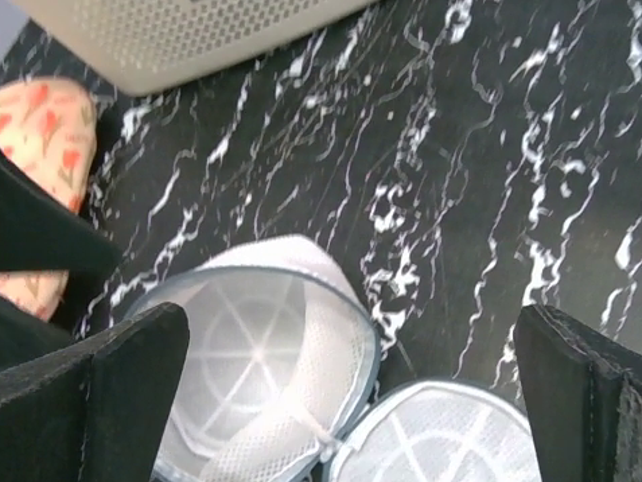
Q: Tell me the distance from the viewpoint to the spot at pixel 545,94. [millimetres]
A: 458 mm
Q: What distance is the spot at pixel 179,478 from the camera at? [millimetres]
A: 345 mm
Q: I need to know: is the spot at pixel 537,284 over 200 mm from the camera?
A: yes
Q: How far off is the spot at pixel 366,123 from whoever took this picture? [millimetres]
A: 515 mm
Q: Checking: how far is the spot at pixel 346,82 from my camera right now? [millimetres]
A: 542 mm
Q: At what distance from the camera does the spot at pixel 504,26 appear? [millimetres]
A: 500 mm
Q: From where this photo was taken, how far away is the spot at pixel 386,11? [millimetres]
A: 558 mm
